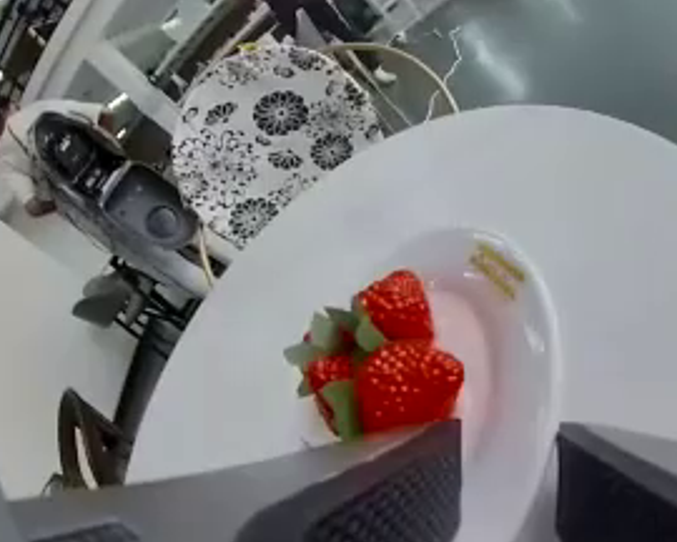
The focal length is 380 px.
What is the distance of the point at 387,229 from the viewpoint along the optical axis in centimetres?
24.6

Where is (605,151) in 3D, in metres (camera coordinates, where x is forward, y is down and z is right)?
(0.139, -0.056, 0.119)

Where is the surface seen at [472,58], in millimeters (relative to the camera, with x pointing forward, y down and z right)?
(2114, -1370, 768)

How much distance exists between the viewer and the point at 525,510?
101mm

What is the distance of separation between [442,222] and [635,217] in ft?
0.356

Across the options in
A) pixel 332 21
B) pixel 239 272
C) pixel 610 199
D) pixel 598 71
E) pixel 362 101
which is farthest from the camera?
pixel 332 21

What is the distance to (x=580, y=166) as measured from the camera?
0.146 metres

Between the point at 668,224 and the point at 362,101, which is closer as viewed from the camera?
the point at 668,224

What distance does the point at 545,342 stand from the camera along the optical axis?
12.2 centimetres

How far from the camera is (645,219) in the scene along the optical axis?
0.109 meters

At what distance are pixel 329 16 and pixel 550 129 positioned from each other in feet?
8.289

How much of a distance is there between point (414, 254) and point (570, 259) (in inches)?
3.74

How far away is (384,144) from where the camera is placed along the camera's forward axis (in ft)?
1.044

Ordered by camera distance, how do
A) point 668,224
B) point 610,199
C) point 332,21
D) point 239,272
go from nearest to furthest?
point 668,224 < point 610,199 < point 239,272 < point 332,21

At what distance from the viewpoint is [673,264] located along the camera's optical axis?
9.3 cm

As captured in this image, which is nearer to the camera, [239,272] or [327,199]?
[327,199]

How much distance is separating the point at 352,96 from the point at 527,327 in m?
0.656

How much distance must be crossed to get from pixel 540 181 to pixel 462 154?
2.93 inches

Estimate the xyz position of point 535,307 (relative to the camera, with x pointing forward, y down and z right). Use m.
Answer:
(0.132, 0.016, 0.074)

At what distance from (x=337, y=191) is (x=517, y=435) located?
25.8cm

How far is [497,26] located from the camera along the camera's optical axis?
212.6 centimetres

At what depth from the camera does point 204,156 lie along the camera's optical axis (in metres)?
0.752

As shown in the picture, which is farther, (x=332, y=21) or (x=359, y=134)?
(x=332, y=21)
